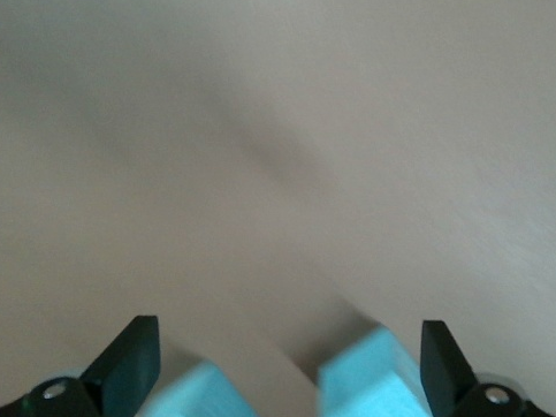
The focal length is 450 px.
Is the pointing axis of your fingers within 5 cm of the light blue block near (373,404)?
No
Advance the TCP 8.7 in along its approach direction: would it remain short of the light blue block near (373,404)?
No
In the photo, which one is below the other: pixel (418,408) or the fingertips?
Pixel (418,408)
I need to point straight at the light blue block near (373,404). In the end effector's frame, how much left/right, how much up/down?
4.2 cm to the right, 8.2 cm down
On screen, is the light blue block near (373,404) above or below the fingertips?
Below
